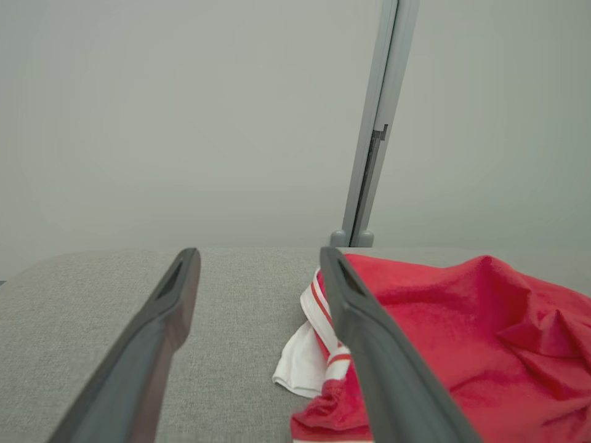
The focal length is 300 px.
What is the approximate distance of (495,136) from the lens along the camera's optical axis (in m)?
0.74

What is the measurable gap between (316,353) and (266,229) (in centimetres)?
53.3

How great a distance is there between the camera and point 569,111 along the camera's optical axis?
2.418ft

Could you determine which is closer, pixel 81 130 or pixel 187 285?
pixel 187 285

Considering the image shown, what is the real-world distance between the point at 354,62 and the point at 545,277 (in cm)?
50.5

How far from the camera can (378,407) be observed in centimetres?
6.5

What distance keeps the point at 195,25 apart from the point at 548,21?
2.349ft

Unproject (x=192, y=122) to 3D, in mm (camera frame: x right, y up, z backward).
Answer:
(-220, 212, -636)

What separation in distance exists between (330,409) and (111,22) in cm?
70.9

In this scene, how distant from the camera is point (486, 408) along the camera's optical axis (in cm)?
20.4

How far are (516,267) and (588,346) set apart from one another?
0.761 feet

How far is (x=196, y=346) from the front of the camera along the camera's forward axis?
0.826 ft

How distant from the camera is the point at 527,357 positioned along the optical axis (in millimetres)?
241

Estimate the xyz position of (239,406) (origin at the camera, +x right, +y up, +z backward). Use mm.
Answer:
(-40, -135, -209)

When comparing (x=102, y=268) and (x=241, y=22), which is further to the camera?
(x=241, y=22)

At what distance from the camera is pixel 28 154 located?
603 millimetres

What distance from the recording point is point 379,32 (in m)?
0.62

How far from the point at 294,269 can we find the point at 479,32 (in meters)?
0.64

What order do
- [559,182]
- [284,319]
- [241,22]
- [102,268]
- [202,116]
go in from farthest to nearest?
[559,182] > [202,116] > [241,22] > [102,268] > [284,319]

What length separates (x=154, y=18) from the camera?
546 mm

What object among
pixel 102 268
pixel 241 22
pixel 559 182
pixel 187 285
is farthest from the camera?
pixel 559 182

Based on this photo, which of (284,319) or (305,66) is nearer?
(284,319)

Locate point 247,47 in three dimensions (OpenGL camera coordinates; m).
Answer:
(-0.094, 0.343, -0.595)
